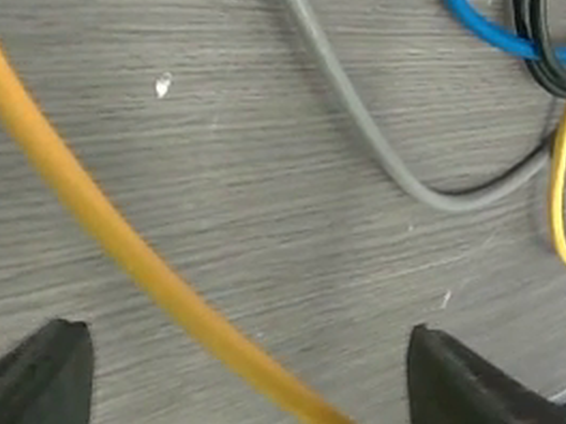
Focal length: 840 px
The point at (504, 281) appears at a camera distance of 386mm.
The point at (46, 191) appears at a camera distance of 195mm.
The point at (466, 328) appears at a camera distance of 374mm.
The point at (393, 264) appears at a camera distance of 313mm.
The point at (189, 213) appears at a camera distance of 230mm.
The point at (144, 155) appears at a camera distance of 212mm.
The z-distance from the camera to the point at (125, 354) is 231mm.
